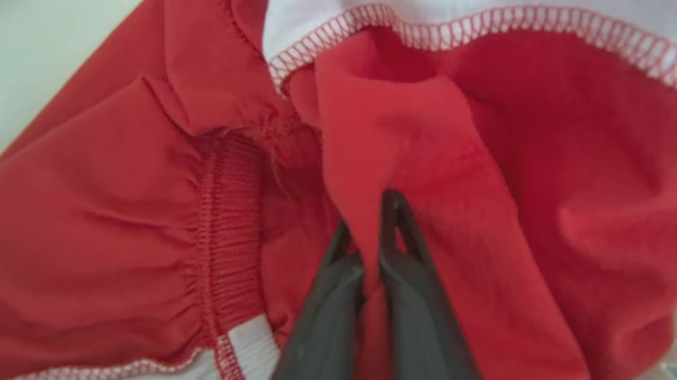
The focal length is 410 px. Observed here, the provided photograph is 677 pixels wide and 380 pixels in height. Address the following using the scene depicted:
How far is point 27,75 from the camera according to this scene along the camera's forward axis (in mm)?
149

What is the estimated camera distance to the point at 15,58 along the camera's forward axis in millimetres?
147

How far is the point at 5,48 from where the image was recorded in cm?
14.5

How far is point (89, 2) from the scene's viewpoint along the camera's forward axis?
150 millimetres

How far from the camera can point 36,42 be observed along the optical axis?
0.484 ft

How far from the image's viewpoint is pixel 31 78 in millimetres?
150
